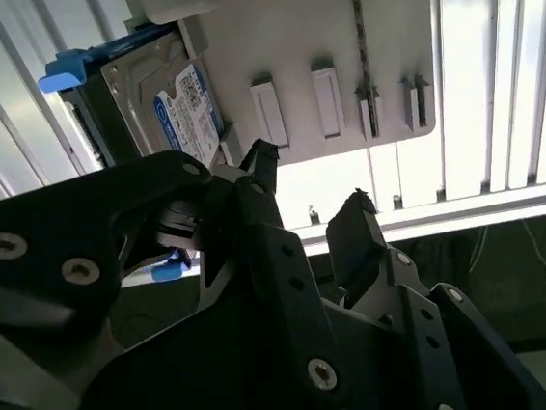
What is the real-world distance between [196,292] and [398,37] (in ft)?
4.771

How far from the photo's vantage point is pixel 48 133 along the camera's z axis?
1.116ft

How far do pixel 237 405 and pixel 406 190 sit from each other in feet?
1.048

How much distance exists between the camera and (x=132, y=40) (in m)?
0.189

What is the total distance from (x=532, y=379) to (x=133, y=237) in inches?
4.02

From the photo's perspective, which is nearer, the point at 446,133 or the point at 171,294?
the point at 446,133

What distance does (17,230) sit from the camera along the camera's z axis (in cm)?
6.6

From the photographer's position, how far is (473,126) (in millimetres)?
315

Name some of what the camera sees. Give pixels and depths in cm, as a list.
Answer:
- disk (176, 105): 21.9 cm

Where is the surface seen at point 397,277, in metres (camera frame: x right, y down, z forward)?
(0.036, 0.021, 0.108)

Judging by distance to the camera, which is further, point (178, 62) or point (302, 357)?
point (178, 62)

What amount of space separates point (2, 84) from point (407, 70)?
32.6 centimetres

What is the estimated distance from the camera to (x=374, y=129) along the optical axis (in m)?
0.286

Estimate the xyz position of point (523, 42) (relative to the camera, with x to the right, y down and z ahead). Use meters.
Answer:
(0.187, -0.121, 0.278)

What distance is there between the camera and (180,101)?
22.9cm

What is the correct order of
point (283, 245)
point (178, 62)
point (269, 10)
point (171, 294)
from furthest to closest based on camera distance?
1. point (171, 294)
2. point (269, 10)
3. point (178, 62)
4. point (283, 245)

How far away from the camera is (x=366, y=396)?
0.228 ft

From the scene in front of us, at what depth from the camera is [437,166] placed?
33.6 centimetres
